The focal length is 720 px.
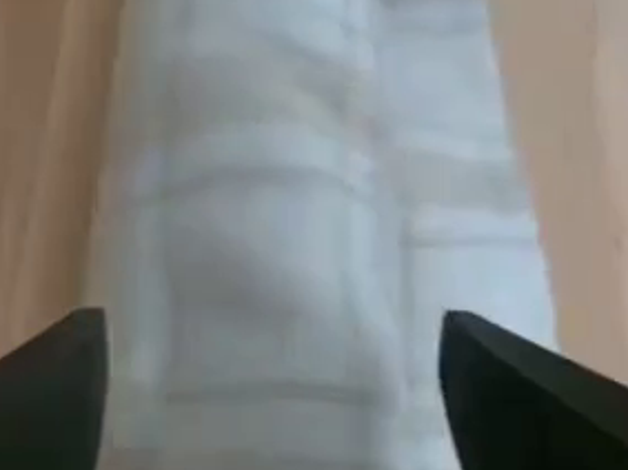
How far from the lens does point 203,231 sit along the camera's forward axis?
0.496 feet

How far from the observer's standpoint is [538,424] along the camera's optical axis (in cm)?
8.3

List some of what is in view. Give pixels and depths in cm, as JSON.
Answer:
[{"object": "towel", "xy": [302, 256], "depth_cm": 15.5}]

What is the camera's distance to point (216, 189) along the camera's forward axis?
15.4 centimetres

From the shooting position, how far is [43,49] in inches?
6.92

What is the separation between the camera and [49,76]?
0.175 m

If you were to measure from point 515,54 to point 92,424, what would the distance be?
0.245m

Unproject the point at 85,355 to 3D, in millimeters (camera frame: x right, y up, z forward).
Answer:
(-28, -15, 87)

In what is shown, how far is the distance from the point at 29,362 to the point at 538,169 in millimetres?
236

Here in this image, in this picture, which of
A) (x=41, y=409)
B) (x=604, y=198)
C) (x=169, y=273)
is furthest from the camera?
(x=604, y=198)

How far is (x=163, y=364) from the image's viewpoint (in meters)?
0.144

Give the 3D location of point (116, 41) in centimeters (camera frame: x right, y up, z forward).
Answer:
(-5.4, 5.3, 18.9)

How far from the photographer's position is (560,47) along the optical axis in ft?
1.023

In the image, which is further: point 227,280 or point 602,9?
point 602,9

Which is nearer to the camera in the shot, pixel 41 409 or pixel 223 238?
pixel 41 409

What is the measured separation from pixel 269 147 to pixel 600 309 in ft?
0.568

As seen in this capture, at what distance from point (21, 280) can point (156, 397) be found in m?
0.046

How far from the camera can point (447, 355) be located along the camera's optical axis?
10.1 centimetres
